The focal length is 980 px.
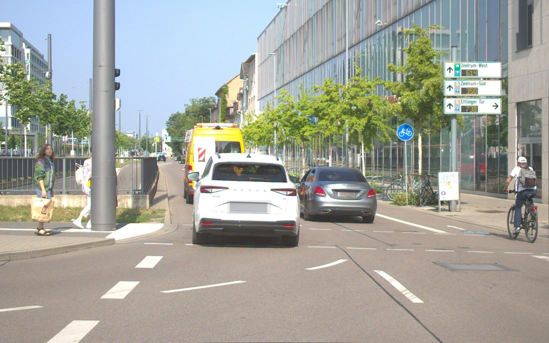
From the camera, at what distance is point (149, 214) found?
24.0 m

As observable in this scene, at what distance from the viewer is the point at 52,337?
852 cm

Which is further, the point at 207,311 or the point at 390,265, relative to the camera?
the point at 390,265

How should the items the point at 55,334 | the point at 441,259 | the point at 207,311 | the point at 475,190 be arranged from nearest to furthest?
1. the point at 55,334
2. the point at 207,311
3. the point at 441,259
4. the point at 475,190

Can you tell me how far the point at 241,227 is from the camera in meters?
15.6

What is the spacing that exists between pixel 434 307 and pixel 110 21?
10431 millimetres

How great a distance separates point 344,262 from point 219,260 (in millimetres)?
1940

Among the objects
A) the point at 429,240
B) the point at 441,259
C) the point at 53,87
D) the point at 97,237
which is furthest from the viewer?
the point at 53,87

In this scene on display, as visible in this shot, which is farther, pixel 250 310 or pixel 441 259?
pixel 441 259

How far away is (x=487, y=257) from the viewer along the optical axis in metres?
16.7

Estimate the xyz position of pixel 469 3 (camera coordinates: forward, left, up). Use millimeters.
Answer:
(42966, -8628, 7163)

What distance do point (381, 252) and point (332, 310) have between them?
6.67 meters

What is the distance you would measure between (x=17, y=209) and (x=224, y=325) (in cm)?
1675

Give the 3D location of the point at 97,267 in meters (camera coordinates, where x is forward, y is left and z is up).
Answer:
(13.86, 2.48, -1.39)

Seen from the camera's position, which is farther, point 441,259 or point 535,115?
point 535,115

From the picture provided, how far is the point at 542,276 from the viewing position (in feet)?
45.7

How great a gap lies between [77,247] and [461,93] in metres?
18.0

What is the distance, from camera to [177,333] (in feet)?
28.7

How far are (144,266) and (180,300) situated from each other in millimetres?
3167

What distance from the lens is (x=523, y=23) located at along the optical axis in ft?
117

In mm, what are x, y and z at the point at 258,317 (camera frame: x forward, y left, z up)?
(9876, 146, -1500)

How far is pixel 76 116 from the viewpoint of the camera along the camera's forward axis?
73.5 m

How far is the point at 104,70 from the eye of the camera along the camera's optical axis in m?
18.9
